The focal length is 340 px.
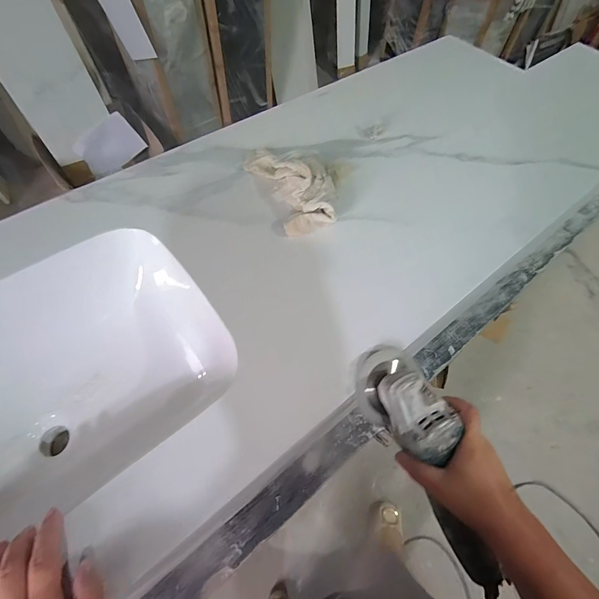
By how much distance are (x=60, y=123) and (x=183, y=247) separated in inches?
59.40

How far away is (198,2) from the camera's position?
4.684 ft

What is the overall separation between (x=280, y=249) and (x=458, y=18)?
7.145 feet

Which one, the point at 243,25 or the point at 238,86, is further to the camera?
the point at 238,86

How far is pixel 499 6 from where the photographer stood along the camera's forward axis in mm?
1691

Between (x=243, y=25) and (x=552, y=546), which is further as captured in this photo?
(x=243, y=25)

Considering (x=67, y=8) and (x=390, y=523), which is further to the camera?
(x=67, y=8)

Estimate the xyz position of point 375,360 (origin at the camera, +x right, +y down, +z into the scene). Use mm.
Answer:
(99, 80, 446)

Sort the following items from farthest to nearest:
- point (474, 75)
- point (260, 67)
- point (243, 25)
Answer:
point (260, 67) → point (243, 25) → point (474, 75)

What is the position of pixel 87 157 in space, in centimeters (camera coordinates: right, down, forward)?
(-101.1, -67.5, 164.6)

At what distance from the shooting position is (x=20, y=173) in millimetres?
1845

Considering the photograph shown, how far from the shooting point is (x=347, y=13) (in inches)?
78.50

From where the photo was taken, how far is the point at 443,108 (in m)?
0.983

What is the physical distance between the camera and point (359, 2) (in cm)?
200.1

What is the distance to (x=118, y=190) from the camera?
1.909 ft

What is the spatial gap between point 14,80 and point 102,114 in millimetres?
310

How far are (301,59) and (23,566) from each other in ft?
7.282

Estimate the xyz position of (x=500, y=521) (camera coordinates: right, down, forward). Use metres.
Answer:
(0.196, 0.216, 0.331)

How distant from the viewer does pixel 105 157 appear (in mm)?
1611

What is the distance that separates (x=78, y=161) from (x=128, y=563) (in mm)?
1832

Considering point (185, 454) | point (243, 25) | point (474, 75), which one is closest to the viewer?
point (185, 454)

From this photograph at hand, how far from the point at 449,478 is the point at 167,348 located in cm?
43.8

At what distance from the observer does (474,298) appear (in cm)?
72.6
